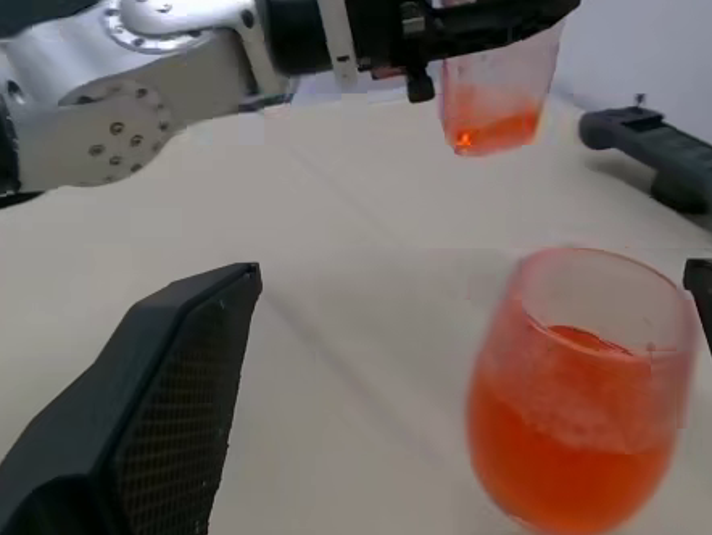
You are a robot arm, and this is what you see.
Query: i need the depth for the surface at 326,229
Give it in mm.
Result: 521 mm
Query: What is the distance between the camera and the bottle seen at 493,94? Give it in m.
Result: 0.315 m
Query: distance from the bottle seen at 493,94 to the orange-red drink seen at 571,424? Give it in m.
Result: 0.192 m
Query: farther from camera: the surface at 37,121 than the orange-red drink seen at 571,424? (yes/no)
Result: yes
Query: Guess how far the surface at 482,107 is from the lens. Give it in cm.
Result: 32.3 cm
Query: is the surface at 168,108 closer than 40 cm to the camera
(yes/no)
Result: yes
